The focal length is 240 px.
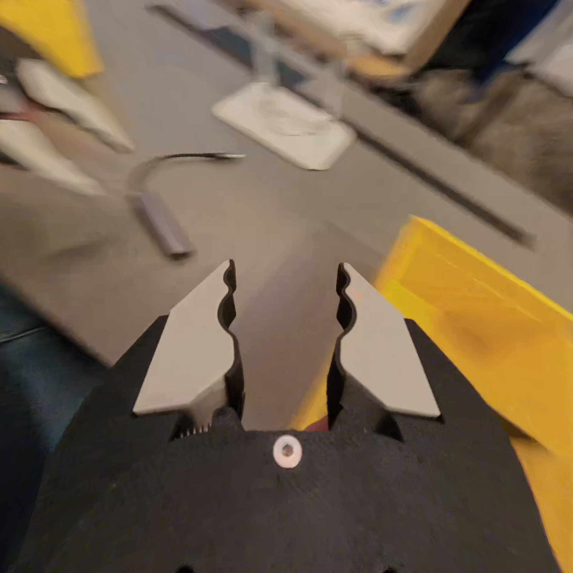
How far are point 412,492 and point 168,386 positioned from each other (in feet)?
0.20

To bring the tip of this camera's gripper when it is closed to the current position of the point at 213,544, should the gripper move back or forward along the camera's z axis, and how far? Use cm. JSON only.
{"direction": "back", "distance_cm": 11.4}

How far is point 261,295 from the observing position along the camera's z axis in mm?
316

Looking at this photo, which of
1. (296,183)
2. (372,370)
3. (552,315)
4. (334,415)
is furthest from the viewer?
(296,183)

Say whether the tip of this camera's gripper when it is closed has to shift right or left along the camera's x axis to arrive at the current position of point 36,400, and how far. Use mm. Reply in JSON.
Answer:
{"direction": "left", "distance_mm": 250}

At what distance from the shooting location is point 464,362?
1.081 feet

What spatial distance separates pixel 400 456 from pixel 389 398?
0.02m

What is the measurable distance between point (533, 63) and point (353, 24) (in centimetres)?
184.5

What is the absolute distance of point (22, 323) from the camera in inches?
10.97

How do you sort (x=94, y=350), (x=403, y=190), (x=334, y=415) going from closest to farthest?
(x=334, y=415)
(x=94, y=350)
(x=403, y=190)

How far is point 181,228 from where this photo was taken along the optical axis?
13.10 inches

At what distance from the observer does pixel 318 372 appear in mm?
289

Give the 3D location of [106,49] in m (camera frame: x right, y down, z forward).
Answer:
(-0.342, -0.450, 0.457)

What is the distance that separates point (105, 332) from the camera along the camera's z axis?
0.858 ft

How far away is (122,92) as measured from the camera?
419 mm

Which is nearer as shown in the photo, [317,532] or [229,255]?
[317,532]

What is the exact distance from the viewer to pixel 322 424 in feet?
0.73

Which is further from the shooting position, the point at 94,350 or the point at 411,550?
the point at 94,350

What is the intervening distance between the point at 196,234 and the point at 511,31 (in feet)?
6.60

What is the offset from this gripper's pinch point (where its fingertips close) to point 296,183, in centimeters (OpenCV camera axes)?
(1.7, -16.3, 26.2)

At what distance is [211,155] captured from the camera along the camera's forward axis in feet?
1.27

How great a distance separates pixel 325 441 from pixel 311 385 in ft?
0.81

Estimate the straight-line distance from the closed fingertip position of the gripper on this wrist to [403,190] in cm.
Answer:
42.0

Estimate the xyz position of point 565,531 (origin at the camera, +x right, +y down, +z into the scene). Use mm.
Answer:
(214, 187, 184)

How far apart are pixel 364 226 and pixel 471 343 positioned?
23.4 cm

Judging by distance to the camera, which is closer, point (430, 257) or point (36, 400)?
point (36, 400)

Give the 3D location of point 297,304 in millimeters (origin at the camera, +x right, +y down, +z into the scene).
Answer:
(15, 24, 321)
